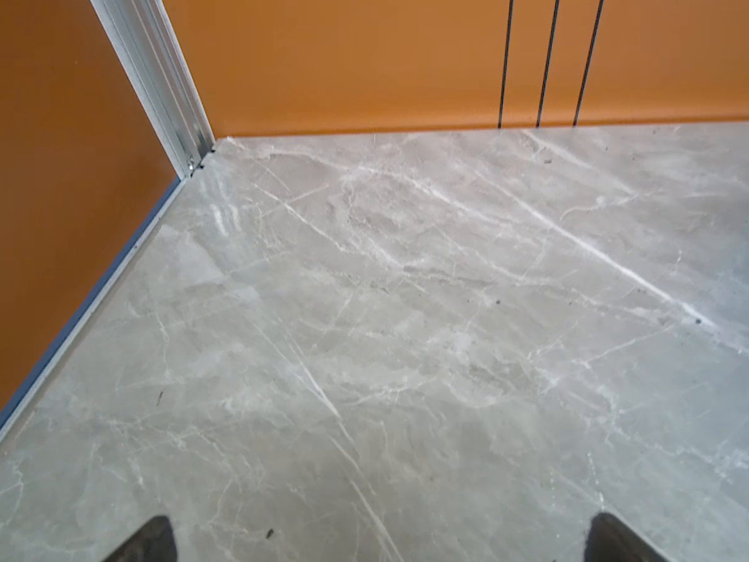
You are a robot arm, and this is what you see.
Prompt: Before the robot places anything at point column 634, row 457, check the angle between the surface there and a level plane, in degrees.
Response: 0°

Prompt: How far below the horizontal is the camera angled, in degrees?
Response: 45°

